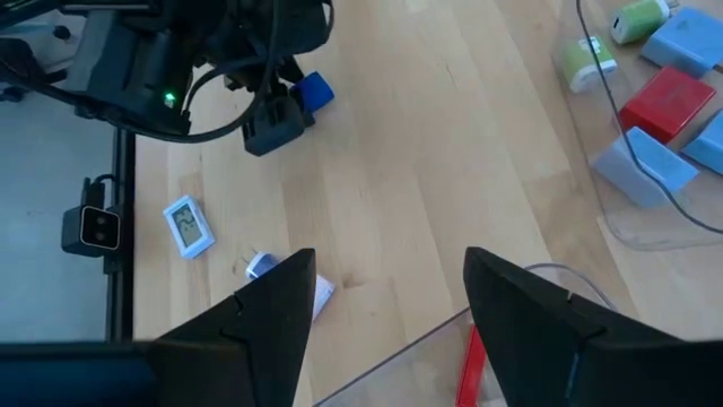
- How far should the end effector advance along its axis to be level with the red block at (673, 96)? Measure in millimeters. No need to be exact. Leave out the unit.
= 228
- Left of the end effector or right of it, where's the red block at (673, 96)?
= right
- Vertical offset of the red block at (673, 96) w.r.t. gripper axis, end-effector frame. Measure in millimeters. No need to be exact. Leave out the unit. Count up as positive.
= 30
